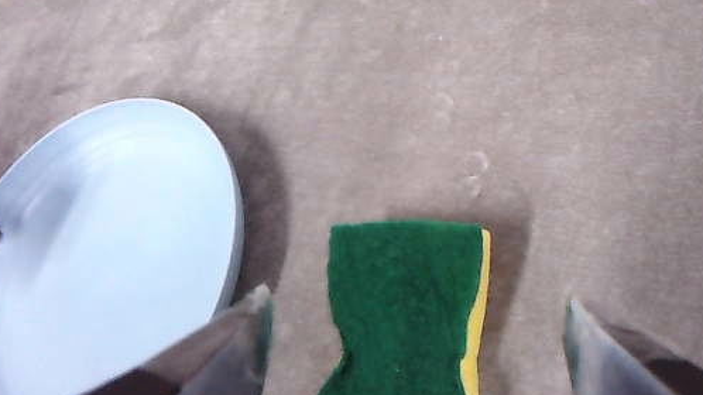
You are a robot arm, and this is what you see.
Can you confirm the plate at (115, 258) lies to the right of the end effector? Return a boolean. false
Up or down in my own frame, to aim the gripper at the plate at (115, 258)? down
